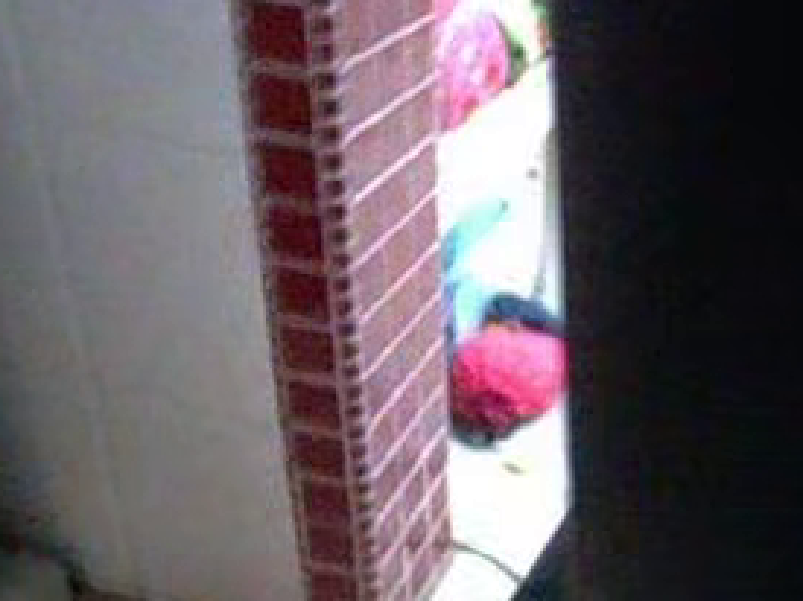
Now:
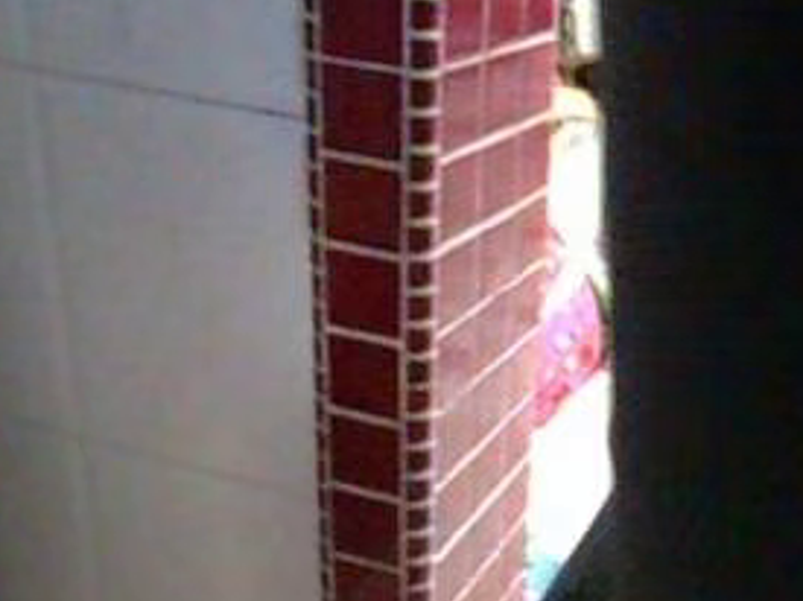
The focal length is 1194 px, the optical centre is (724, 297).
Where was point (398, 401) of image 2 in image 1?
[302, 54]
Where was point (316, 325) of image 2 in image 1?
out of view
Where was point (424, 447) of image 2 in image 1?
[328, 97]
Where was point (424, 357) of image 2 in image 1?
[321, 14]
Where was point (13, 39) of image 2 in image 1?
out of view
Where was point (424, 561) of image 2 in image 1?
[337, 203]
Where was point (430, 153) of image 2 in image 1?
out of view
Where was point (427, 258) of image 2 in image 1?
out of view
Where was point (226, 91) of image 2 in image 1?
out of view
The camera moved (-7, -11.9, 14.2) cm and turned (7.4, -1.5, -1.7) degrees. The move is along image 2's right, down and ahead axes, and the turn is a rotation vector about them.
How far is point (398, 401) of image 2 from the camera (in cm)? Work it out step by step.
Same point in image 1: (302, 54)
Lens distortion: small
Corrected for the turn = (302, 54) rotated by (-7.4, 1.5, 1.7) degrees = (349, 201)
Disparity in y = 201 - 401 = -200 px
Pixels from centre = 201 - 297 = -96 px
Depth = (focal length × move down - pixels from centre × move ahead) / disparity = (1194 × (-11.9) - (-96) × 14.2) / (-200) = (-14208.6 - (-1363.2)) / (-200) = -12845.4 / (-200) = 64.2 cm
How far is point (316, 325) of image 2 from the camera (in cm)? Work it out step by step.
Same point in image 1: out of view, so can't triangulate
Depth by eye ≈ 64.4 cm
